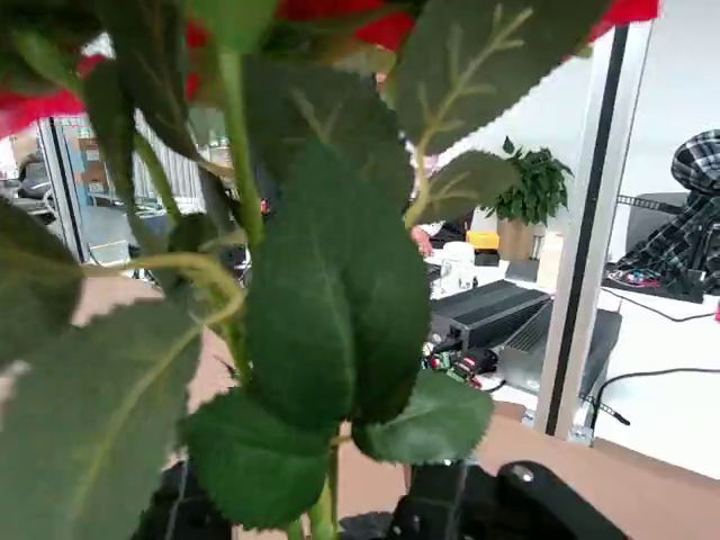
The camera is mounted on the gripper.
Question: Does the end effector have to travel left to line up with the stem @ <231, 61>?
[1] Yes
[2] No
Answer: [1]

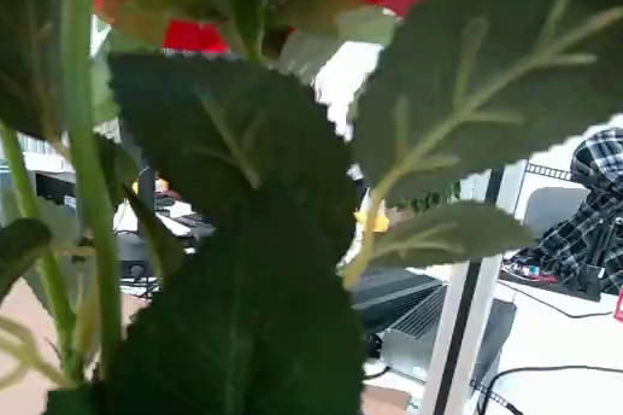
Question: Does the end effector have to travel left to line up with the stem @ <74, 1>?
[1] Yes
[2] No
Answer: [1]

